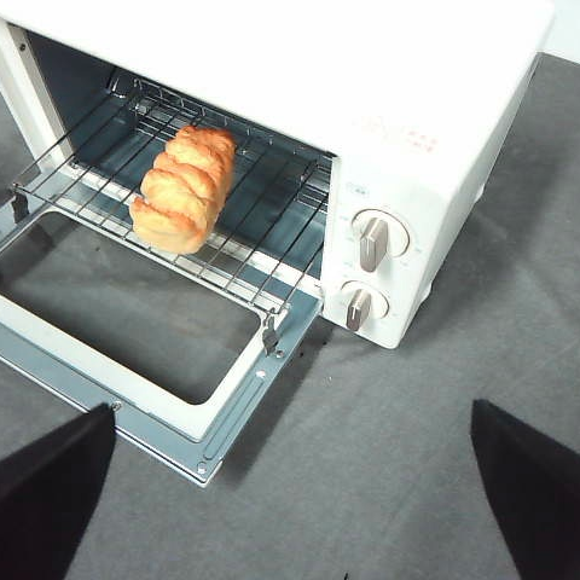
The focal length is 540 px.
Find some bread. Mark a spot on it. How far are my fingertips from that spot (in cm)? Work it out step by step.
Where the fingertips would meet: pixel (297, 419), depth ≈ 12.3 cm
Bread: pixel (185, 186), depth ≈ 38.7 cm
Forward = object depth - fingertip depth = 38.7 - 12.3 = 26.4 cm
Right of the fingertips ≈ -7.8 cm
Down from the fingertips ≈ -10.2 cm
Distance = sqrt(forward^2 + right^2 + down^2) = sqrt(26.4^2 + (-7.8)^2 + (-10.2)^2) = 29.4 cm
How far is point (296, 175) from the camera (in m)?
0.51
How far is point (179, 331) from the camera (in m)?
0.46
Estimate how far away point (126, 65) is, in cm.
33.2
